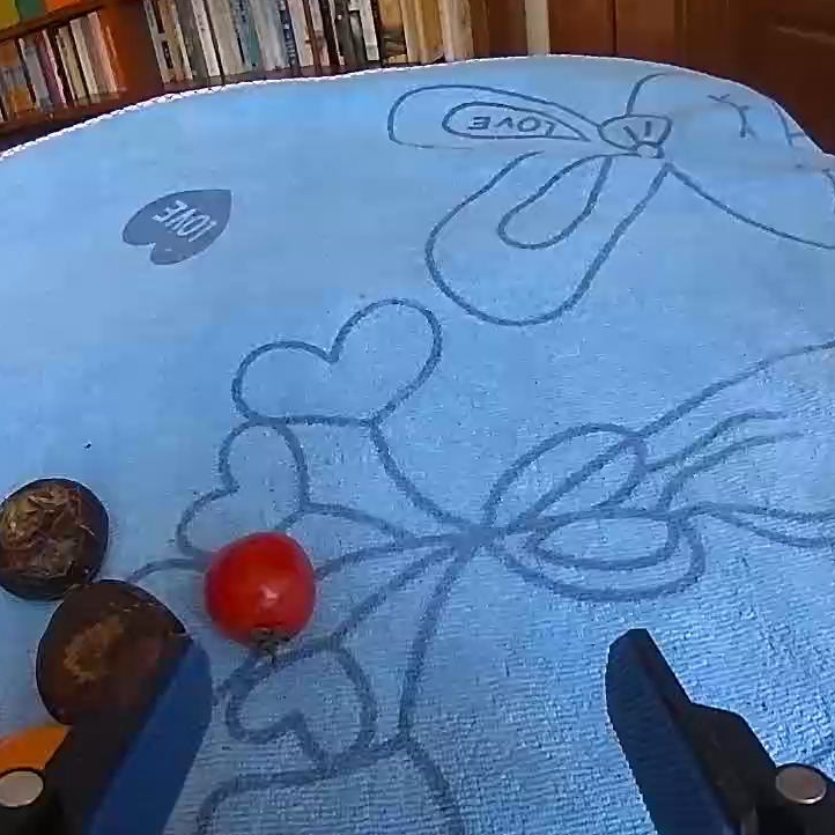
Looking at the cartoon-printed blue towel located at [566, 356] and the red cherry tomato located at [257, 585], what sits nearer the lens is the red cherry tomato.
Measured across, the red cherry tomato located at [257, 585] comes to 2.7 centimetres.
The vector from the cartoon-printed blue towel located at [566, 356] to the red cherry tomato located at [257, 585] has a length of 13.1 centimetres.
